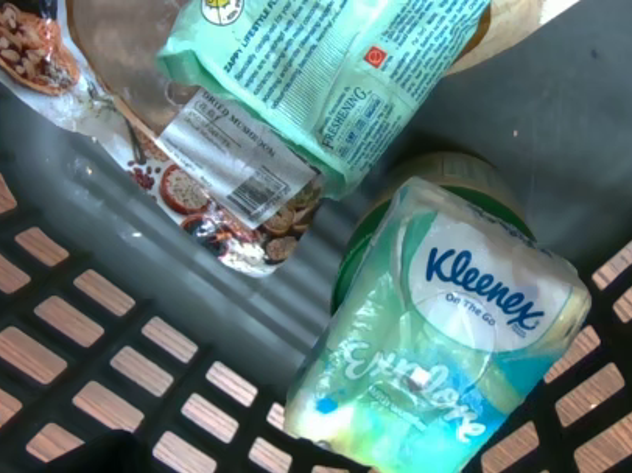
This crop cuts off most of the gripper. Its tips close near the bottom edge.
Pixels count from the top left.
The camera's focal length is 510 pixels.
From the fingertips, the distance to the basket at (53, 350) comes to 163 mm.
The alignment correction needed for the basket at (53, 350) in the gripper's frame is 129 mm left and 38 mm down.
